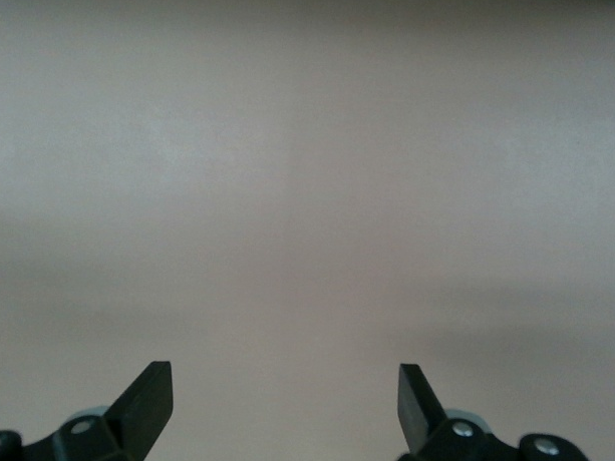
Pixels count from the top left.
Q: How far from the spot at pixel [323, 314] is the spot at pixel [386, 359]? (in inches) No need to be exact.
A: 4
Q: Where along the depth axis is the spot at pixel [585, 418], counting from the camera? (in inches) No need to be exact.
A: 21
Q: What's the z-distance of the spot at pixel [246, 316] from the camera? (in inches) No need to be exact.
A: 22
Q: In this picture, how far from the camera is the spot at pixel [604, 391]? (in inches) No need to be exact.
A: 21
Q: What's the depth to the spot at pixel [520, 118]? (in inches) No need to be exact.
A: 20
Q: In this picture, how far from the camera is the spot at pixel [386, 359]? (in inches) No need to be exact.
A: 22
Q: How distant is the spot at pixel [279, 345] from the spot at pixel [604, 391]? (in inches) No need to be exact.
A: 18
